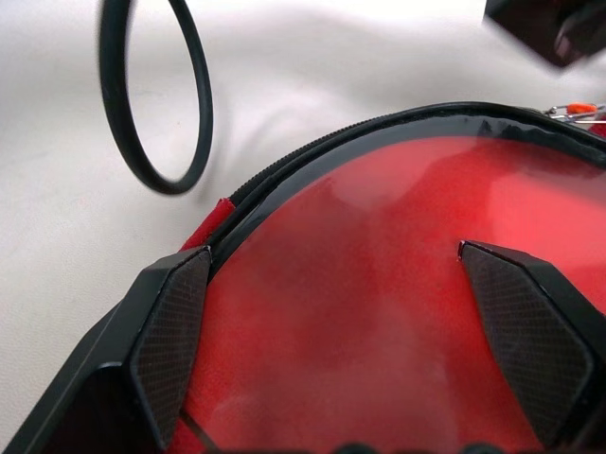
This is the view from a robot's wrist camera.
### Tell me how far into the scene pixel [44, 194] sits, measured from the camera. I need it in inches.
5.6 inches

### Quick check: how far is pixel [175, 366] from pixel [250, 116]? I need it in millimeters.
129 millimeters

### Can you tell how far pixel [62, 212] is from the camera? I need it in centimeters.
13.8 centimeters

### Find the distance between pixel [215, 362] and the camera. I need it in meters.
0.087 meters

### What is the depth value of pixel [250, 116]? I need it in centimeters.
17.6 centimeters

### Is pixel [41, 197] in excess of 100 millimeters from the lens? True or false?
true

